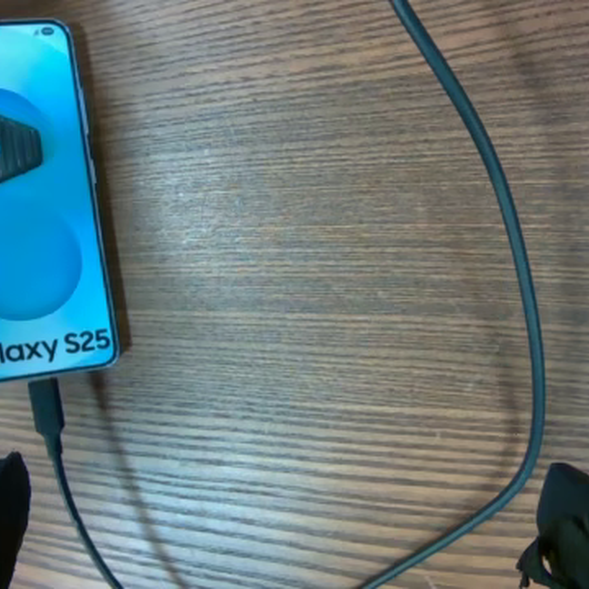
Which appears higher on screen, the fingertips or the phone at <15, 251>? the phone at <15, 251>
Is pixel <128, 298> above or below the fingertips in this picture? above
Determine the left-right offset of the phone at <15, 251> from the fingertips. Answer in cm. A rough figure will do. left: 11 cm
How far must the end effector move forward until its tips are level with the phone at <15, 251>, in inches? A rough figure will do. 5 in
